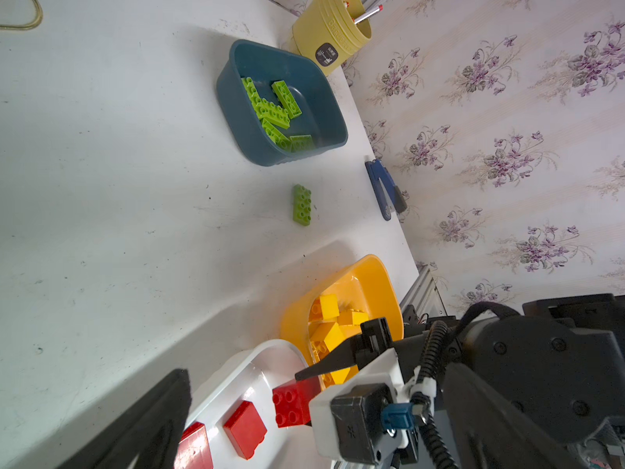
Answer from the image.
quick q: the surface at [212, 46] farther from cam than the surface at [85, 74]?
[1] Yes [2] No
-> [1] Yes
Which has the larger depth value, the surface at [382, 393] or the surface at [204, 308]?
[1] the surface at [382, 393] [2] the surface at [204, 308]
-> [2] the surface at [204, 308]
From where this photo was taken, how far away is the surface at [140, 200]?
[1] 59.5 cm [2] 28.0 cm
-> [2] 28.0 cm
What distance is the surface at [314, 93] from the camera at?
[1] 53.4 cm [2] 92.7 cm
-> [1] 53.4 cm
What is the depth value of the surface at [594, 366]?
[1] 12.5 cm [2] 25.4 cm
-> [1] 12.5 cm
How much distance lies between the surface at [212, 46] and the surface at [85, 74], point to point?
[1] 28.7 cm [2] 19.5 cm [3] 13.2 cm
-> [2] 19.5 cm
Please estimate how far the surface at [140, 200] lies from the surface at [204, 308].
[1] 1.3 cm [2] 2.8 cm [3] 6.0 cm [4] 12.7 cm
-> [4] 12.7 cm
